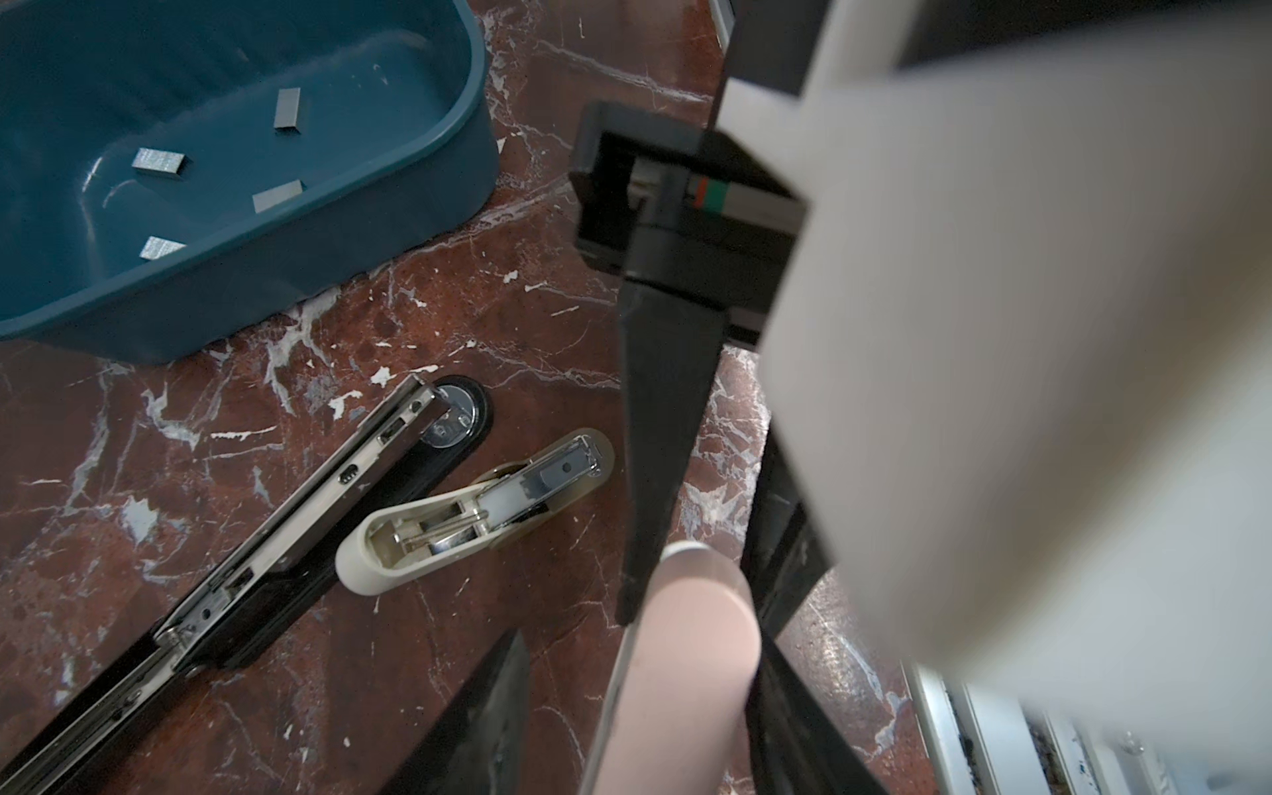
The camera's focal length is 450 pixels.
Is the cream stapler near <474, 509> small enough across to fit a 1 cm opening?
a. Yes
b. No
b.
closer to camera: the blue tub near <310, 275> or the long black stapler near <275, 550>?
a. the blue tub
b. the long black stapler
b.
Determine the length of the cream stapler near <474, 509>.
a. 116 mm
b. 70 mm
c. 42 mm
a.
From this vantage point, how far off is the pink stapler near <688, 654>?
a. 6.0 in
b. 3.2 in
b.
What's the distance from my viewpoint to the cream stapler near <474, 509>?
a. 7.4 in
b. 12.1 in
a.
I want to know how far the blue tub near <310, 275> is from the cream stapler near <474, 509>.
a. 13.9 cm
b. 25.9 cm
a.
